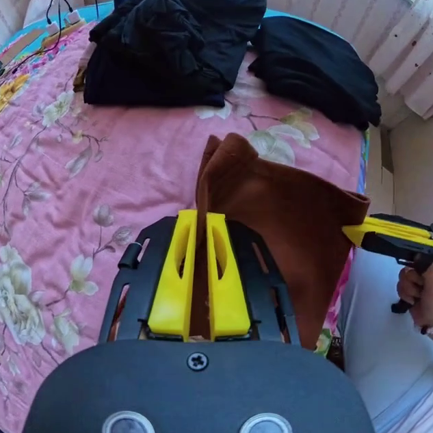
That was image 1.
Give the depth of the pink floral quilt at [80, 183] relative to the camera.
25.5 centimetres
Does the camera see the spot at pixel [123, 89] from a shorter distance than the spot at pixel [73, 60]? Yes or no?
yes
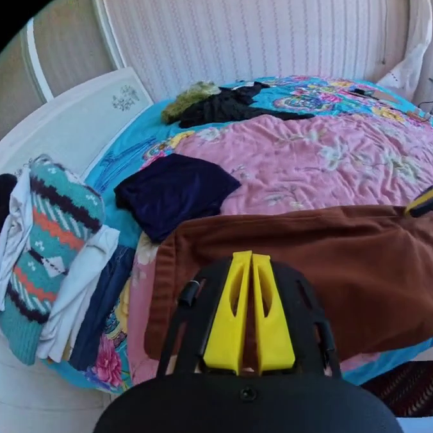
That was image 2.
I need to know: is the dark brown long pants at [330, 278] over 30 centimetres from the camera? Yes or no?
no
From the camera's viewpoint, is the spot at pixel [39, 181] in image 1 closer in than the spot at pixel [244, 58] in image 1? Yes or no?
yes
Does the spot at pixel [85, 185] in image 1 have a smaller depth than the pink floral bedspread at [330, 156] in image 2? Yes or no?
yes
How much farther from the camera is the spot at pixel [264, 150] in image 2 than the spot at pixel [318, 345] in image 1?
30.6 centimetres
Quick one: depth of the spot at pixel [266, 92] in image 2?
107.8 centimetres
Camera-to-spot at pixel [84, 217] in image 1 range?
24.3 centimetres
